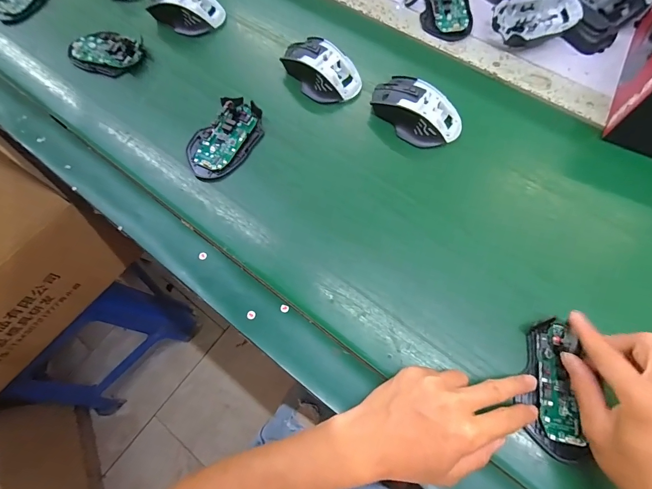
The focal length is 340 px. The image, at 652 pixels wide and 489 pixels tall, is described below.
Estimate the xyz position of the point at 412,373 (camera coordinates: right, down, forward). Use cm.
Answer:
(7.3, 10.8, 28.7)

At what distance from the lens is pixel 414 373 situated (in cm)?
28.7

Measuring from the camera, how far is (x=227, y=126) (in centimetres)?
42.4

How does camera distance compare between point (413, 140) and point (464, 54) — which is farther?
point (464, 54)

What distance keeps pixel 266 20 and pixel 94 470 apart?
114.0 cm

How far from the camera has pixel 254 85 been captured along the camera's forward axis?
45.6 cm

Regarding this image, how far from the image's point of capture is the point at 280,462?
28.1 centimetres

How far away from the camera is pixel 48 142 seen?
439 mm

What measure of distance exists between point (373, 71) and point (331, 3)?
15.9 cm

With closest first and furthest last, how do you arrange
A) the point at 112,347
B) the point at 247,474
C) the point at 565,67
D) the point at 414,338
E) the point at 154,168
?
the point at 247,474 → the point at 414,338 → the point at 154,168 → the point at 565,67 → the point at 112,347

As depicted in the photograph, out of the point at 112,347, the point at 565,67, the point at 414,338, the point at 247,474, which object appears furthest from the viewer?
the point at 112,347

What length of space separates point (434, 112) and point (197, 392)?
39.08 inches

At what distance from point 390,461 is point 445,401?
0.061 m

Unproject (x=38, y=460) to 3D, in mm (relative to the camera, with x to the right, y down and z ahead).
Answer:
(-637, 479, 756)

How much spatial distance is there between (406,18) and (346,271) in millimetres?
399

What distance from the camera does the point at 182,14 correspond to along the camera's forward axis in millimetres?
490

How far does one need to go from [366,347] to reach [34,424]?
88.0cm

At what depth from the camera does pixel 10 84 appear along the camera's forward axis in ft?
1.527

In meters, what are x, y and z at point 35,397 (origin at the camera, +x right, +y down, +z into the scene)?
(-0.662, 0.348, 0.777)

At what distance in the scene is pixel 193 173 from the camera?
40.9 cm

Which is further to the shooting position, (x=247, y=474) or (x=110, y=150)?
(x=110, y=150)

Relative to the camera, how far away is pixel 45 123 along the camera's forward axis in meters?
0.448

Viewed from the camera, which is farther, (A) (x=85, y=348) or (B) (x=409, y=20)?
(A) (x=85, y=348)
